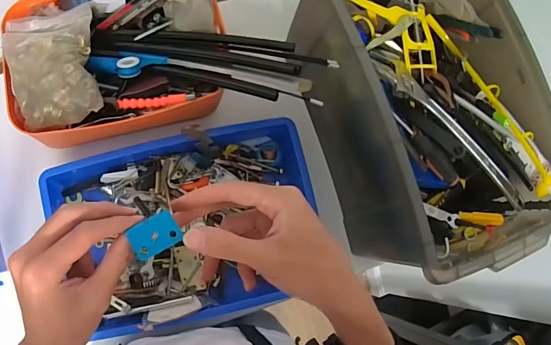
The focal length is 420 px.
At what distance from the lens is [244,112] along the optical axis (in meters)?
0.766

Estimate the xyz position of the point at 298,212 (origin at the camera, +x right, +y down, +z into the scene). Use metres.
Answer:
(0.017, 0.028, 0.298)

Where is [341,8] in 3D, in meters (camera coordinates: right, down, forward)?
(0.095, -0.216, 0.520)

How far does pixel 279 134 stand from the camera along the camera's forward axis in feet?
2.402

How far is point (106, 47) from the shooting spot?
2.138 ft

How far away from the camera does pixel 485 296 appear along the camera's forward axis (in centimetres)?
89.2

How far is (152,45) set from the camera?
638 millimetres

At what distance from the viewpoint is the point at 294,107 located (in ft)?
2.567

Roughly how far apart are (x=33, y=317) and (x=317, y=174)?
0.606 metres

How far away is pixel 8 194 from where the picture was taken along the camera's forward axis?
64.9 cm

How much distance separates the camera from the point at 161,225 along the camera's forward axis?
285 millimetres

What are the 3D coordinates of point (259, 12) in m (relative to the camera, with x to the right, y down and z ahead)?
(-0.018, -0.327, 0.814)

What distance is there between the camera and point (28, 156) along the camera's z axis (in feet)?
2.230
